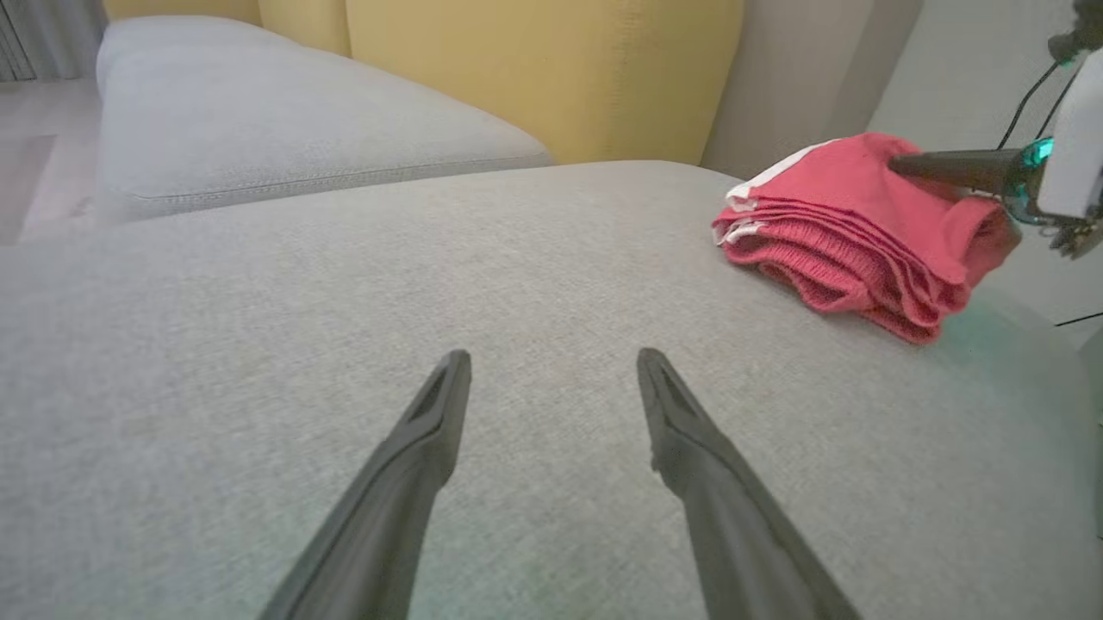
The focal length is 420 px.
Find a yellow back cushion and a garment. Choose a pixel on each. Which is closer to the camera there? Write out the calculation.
Yellow back cushion: pixel (534, 68), depth ≈ 71.7 cm
Garment: pixel (844, 232), depth ≈ 23.4 cm
Comparison: 23.4 < 71.7
Closer to the camera: garment
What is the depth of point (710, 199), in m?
0.39
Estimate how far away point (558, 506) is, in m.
0.13
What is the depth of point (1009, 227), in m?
0.24
